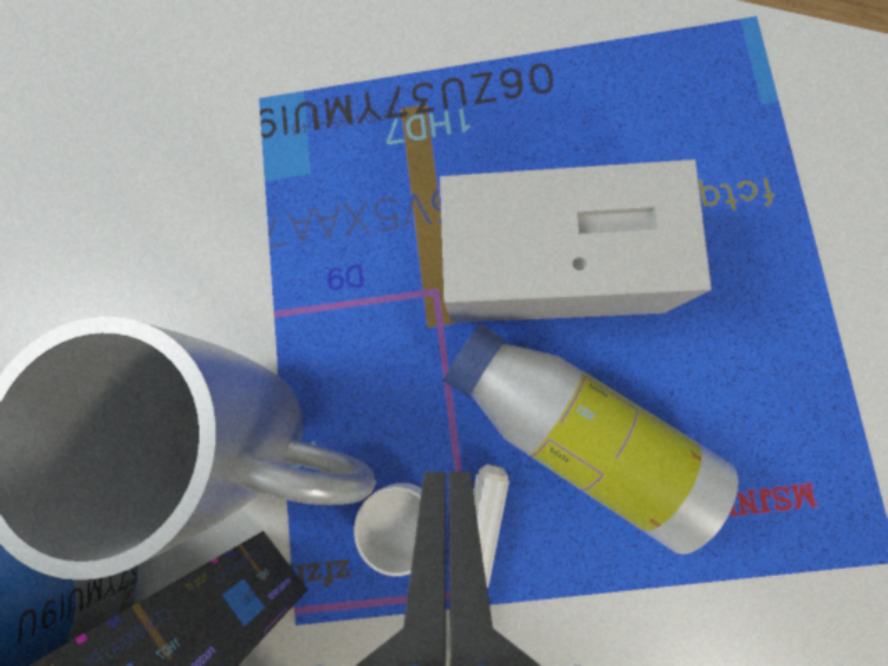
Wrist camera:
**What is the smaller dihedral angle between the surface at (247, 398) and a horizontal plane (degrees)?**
88

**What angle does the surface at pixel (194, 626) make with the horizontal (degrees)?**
90

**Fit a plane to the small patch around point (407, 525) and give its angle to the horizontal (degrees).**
0

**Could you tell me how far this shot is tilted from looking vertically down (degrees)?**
10

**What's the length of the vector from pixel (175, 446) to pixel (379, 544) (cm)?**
11

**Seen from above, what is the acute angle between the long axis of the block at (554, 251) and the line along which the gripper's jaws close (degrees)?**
2

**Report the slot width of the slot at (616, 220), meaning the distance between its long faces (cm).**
1

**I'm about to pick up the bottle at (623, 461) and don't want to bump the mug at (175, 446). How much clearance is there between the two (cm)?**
5

